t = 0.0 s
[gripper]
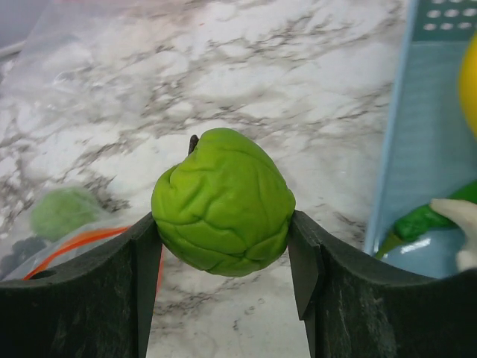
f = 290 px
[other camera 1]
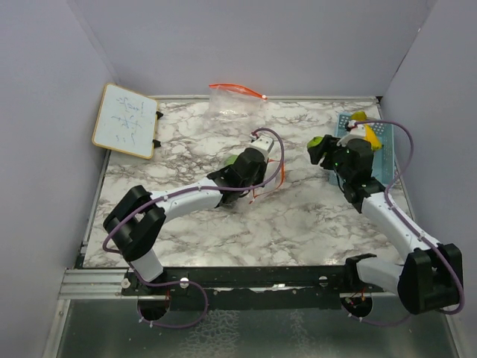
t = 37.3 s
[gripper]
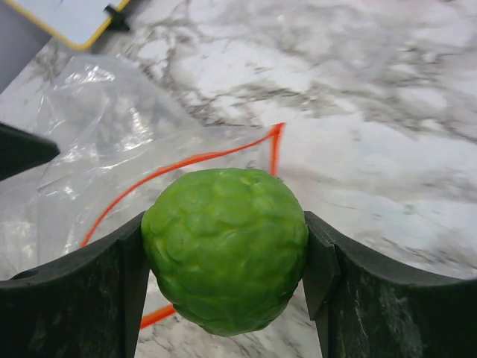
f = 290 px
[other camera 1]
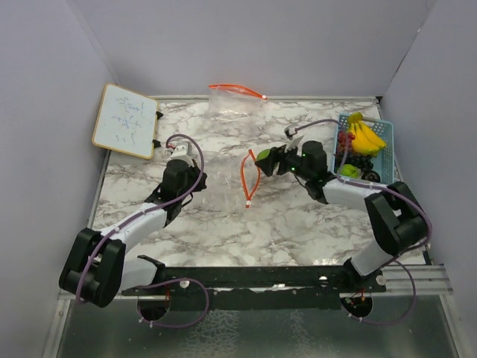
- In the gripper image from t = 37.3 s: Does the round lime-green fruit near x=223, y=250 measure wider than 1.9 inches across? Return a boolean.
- true
